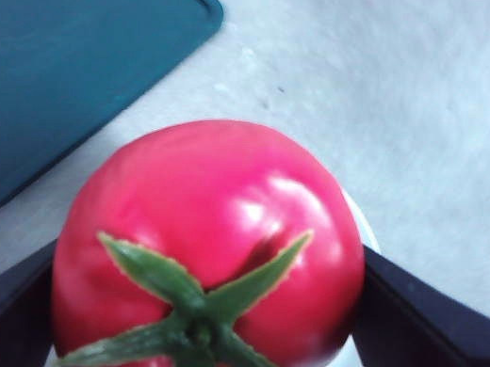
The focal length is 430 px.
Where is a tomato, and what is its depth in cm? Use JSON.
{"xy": [214, 195], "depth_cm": 8.9}
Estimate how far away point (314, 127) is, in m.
0.36
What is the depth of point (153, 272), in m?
0.09
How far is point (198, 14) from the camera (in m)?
0.39
